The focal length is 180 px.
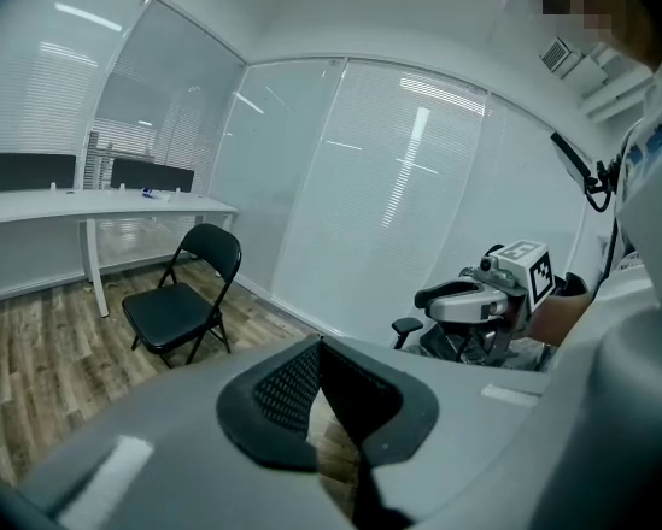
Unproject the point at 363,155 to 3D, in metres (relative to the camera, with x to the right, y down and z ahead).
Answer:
(0.254, -0.807, 1.212)

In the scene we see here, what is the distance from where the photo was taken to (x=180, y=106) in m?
0.931

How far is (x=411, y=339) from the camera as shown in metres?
1.403

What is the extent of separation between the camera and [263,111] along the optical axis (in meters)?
1.305

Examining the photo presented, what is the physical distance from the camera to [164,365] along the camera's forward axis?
0.733 meters

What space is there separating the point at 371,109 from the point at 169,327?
1.869 m

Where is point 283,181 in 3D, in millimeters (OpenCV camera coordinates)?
(-394, -710, 1410)

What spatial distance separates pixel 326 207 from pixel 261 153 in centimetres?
82.4

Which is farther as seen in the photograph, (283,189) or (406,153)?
(283,189)

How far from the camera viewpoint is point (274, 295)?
1.688 m

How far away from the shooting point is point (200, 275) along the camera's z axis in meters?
1.616

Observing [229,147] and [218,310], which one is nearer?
[218,310]

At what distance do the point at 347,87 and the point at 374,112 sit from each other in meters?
0.341

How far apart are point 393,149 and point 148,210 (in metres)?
1.711

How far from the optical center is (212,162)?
5.098 feet

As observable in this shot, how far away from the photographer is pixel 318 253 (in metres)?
1.468

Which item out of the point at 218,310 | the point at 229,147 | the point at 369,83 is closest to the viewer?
the point at 218,310

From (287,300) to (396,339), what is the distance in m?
1.013

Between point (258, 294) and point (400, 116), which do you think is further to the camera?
point (258, 294)

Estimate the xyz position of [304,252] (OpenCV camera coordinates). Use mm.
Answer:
(-221, -105, 1500)

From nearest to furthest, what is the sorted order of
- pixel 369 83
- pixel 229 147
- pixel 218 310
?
1. pixel 218 310
2. pixel 369 83
3. pixel 229 147

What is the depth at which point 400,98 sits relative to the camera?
3.371 ft

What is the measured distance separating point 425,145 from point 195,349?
1.871 metres
